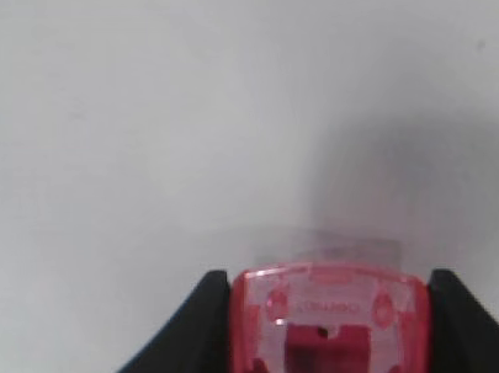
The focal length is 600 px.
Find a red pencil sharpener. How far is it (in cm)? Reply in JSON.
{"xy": [328, 361], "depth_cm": 9.9}
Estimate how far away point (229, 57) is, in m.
0.129
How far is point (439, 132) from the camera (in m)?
0.131
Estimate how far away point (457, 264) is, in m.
0.140
